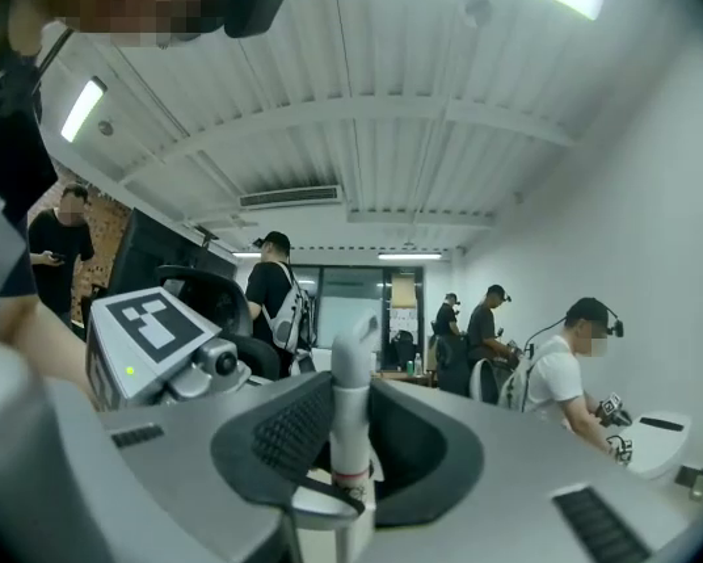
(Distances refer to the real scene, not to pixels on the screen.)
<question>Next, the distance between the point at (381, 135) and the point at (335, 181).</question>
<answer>0.91 m.</answer>
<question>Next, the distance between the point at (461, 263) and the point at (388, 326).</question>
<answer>2.17 m.</answer>
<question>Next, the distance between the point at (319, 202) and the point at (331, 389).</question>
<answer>2.49 m.</answer>
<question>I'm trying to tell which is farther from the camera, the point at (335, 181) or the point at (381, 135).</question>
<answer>The point at (335, 181).</answer>
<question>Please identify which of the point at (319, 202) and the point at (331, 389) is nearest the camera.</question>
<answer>The point at (331, 389).</answer>
